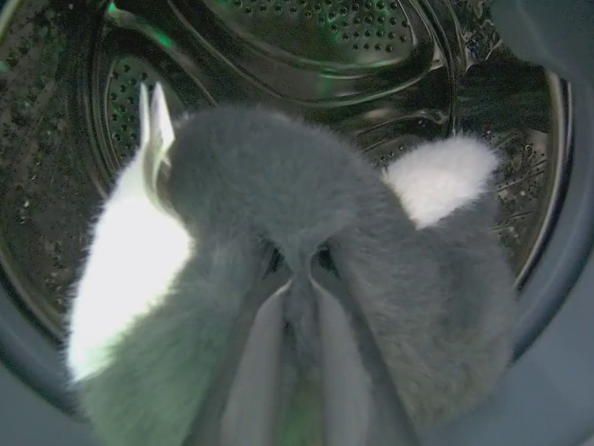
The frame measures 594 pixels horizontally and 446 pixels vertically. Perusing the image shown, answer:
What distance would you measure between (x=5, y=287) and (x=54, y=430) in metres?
0.076

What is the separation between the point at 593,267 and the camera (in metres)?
0.132

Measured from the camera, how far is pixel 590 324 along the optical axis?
0.132 m

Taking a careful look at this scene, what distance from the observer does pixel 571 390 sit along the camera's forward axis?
135mm

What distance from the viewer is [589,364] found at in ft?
0.428

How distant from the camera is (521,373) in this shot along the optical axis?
0.158 metres

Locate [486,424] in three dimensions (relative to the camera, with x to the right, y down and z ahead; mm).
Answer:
(105, 112, 162)

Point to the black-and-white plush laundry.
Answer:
[262, 173]

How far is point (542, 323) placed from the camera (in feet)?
0.510

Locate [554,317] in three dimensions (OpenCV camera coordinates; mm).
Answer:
(133, 49, 149)

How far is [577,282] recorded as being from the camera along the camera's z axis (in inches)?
5.49

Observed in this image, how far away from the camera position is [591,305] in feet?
0.432
